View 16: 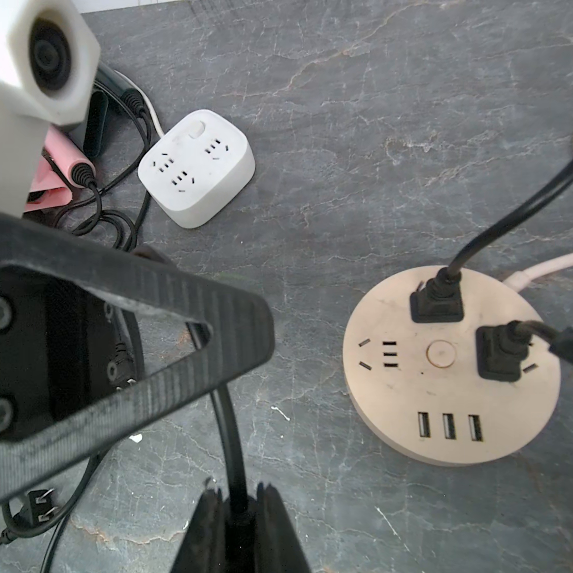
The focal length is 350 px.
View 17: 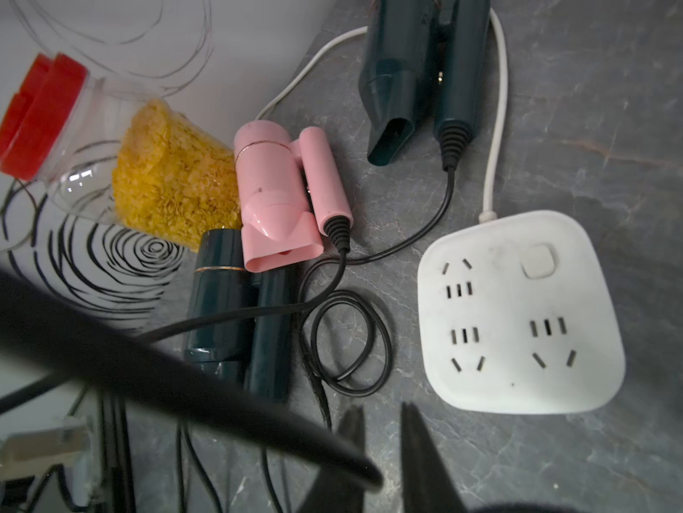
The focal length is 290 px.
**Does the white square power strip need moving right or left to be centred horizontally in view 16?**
Right.

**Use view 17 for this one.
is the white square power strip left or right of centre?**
Right.

